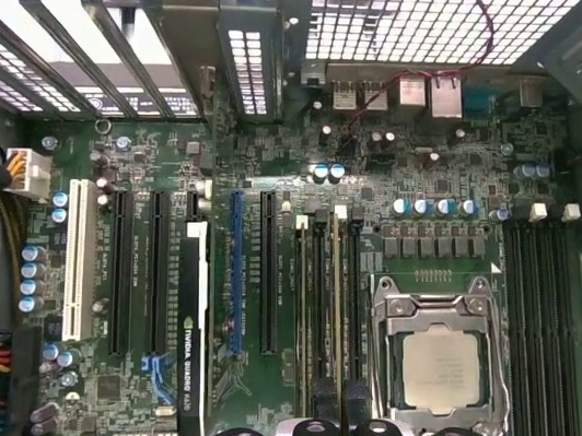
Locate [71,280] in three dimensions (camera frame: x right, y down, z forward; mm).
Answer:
(-115, 33, 230)

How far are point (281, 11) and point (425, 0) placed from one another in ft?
0.201

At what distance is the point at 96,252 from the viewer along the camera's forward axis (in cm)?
24.5

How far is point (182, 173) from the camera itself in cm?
25.5

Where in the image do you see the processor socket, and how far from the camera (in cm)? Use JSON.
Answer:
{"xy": [440, 362], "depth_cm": 23.5}

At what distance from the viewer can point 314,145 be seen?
10.19 inches

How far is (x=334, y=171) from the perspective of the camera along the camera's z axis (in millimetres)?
248

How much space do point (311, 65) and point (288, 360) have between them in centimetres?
16.1

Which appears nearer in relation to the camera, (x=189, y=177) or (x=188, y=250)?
(x=188, y=250)

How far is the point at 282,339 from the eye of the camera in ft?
0.794

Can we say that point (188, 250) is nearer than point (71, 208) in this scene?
Yes

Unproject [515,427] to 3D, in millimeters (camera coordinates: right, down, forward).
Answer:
(128, 120, 235)

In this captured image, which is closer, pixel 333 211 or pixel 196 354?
pixel 196 354

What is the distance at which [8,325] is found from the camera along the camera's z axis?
23.4 cm

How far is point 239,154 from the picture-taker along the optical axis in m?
0.258

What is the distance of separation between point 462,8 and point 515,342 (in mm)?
181

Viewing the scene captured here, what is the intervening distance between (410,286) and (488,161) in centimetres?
9.1

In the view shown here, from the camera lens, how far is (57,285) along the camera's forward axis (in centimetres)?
24.1
